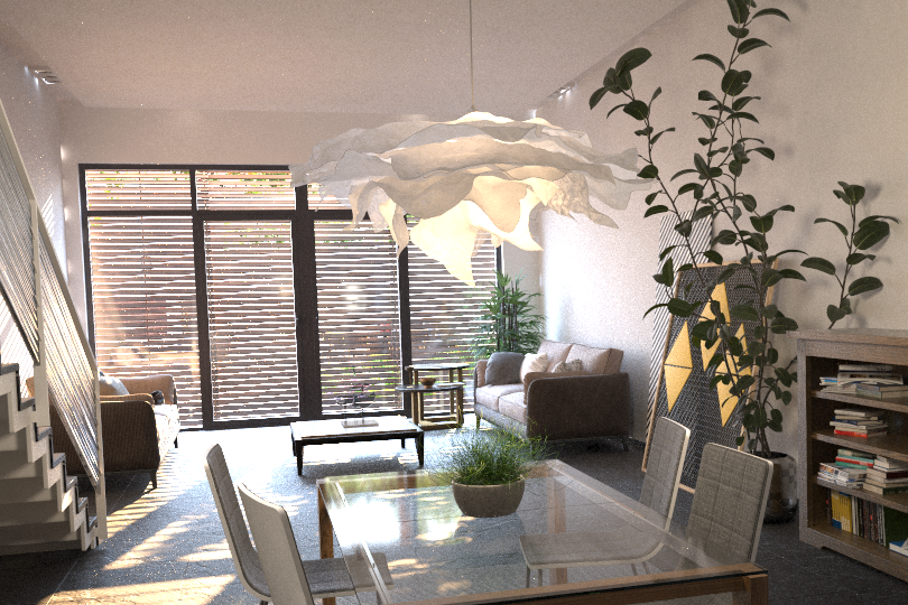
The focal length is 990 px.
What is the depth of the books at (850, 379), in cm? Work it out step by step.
Edges: (820, 383), (874, 377)
Physical size: about 29.3 cm
Size in pixels = sqrt((874 - 820)^2 + (383 - 377)^2) = 54 px
Depth = focal length * physical size / size in pixels = 990 * 29.3 / 54 = 537.2 cm
